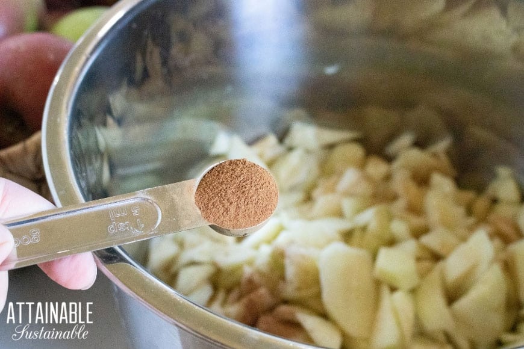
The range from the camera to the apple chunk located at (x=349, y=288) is 0.293 metres.
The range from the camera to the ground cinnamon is 0.232 metres.
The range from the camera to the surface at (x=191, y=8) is 0.294 metres.
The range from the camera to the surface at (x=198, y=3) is 0.295 metres.
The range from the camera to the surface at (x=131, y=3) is 0.271 metres.
